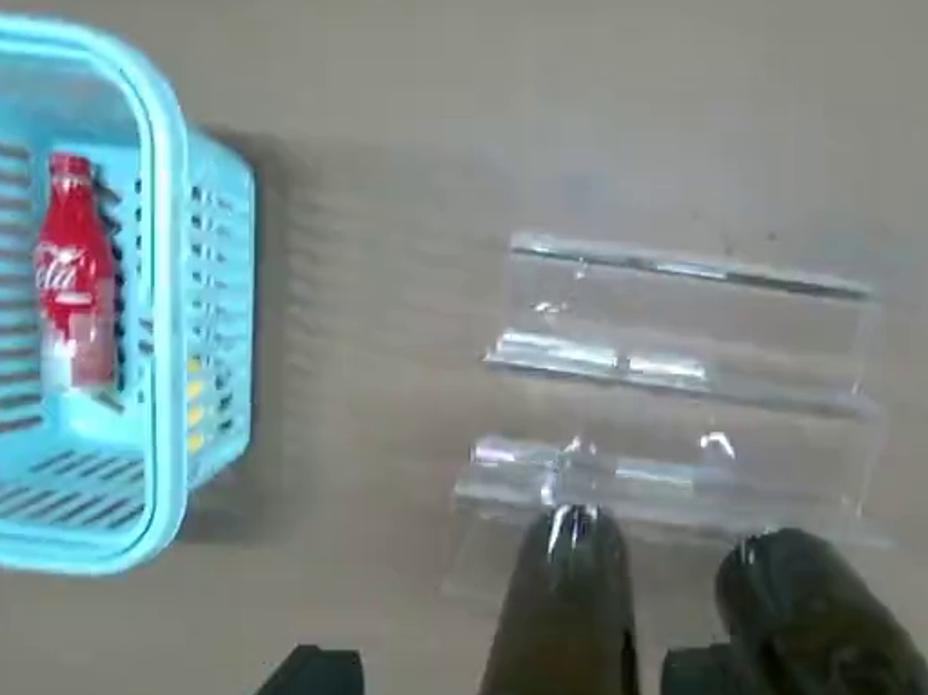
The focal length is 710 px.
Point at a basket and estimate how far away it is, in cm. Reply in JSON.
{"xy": [86, 478], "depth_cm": 53.9}
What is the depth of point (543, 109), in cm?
54.1
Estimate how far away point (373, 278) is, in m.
0.57
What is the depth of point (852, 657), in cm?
32.3
